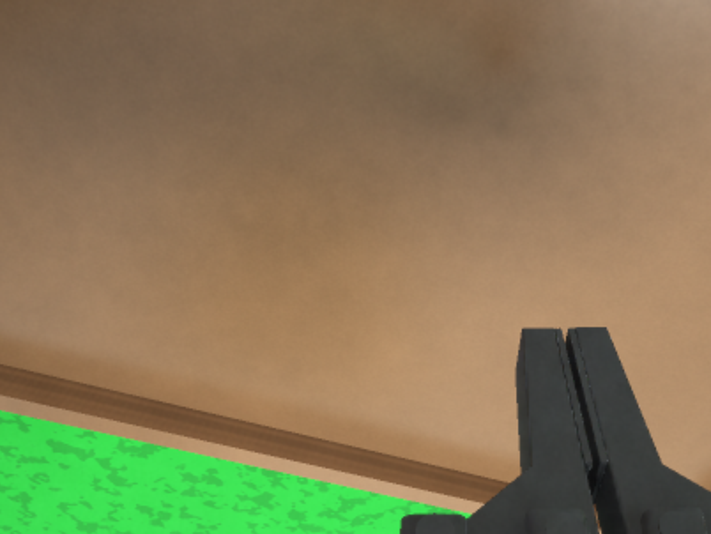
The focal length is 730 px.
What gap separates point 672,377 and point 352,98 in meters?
0.118

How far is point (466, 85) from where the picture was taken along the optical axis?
0.140 meters

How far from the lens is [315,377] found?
20.3cm

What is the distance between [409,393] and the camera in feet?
0.673

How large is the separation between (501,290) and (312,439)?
82mm

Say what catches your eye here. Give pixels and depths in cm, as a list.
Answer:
- tray [395, 205]: 16.1 cm

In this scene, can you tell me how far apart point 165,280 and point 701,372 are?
0.468 ft

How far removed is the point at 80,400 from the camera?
20.7 cm

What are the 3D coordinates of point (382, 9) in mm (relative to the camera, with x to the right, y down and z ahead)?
(5, -46, 132)

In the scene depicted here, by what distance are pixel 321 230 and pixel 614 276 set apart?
0.070 meters

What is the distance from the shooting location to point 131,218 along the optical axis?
0.552 feet

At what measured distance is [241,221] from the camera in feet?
0.547

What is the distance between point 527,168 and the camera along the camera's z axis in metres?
0.152

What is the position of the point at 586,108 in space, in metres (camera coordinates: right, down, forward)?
(0.045, -0.031, 0.142)

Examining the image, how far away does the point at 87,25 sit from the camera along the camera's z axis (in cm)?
13.8
